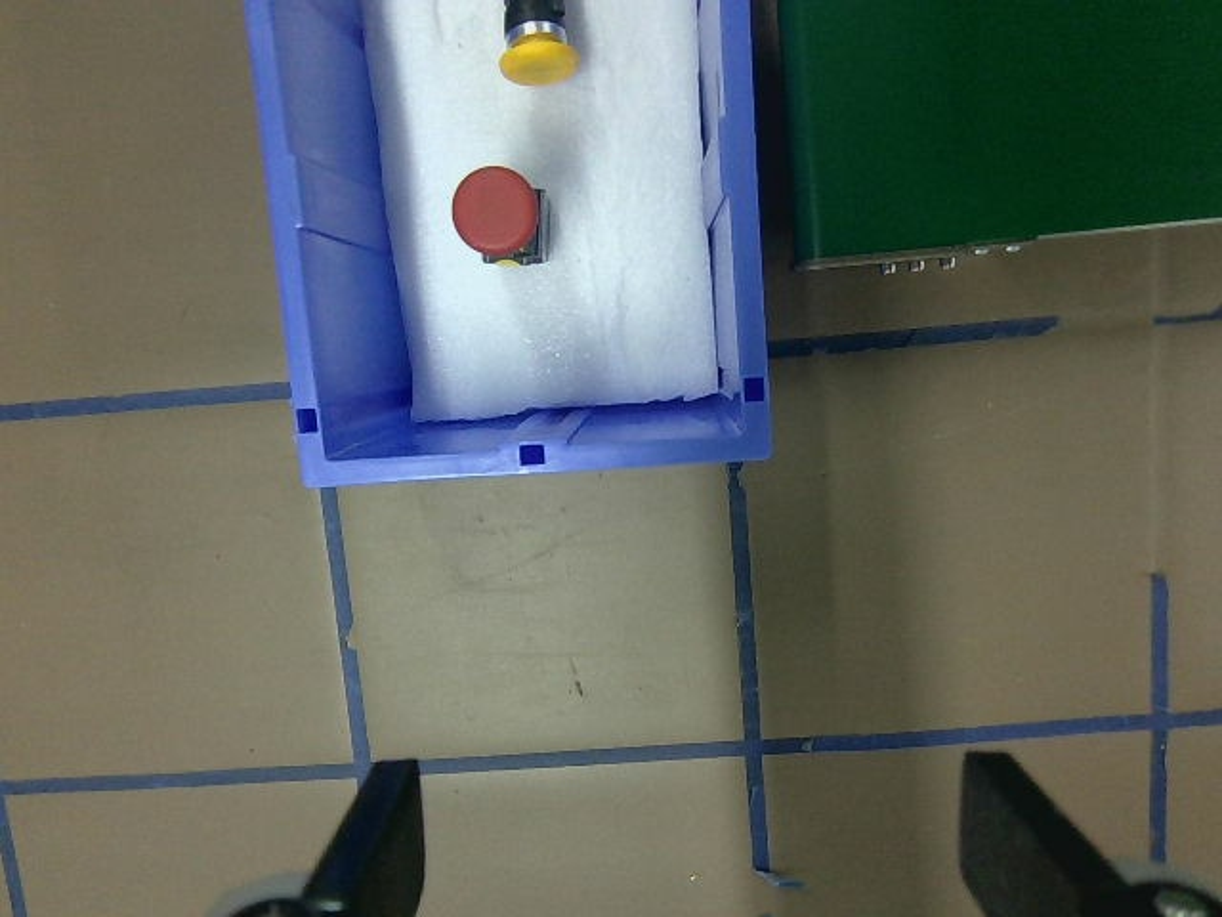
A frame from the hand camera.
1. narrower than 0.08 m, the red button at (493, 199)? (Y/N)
Y
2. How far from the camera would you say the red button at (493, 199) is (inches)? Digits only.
15.7
